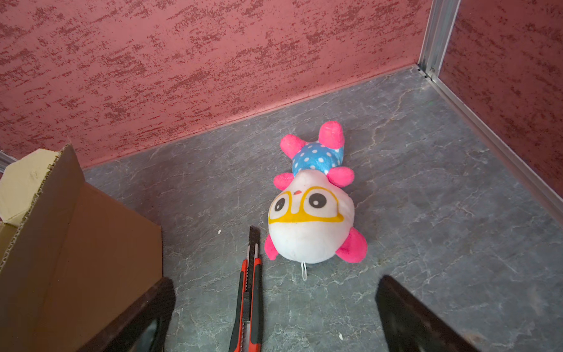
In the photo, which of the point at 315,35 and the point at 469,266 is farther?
the point at 315,35

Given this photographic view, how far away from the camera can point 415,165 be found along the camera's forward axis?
0.346 metres

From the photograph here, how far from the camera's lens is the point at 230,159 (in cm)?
47.2

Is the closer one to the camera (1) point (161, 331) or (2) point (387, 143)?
(1) point (161, 331)

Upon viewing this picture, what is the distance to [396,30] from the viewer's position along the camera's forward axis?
0.449m

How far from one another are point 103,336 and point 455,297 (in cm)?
32.2

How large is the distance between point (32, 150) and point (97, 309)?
2.245 feet

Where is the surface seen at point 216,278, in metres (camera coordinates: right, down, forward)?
(-0.103, 0.151, 0.331)

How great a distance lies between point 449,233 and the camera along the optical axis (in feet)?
0.932

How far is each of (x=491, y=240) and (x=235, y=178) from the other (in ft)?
1.296

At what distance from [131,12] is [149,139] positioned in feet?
1.039

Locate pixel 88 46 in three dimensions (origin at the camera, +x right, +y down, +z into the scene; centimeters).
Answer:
(-39.1, -24.6, 39.9)

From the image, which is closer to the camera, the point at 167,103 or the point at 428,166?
the point at 428,166

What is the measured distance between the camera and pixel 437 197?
12.28 inches

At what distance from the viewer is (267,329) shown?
0.278m

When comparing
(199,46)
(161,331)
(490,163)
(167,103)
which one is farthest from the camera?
(167,103)

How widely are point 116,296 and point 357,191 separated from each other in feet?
1.198

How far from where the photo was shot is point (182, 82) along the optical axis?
47.8cm

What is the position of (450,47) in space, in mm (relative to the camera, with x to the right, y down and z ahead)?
(348, -249, 443)

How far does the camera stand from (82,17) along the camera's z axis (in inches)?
14.28

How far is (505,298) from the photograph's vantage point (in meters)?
0.238

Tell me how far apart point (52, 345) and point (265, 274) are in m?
0.225

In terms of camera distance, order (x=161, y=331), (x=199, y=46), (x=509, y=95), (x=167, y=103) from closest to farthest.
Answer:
(x=161, y=331) < (x=509, y=95) < (x=199, y=46) < (x=167, y=103)
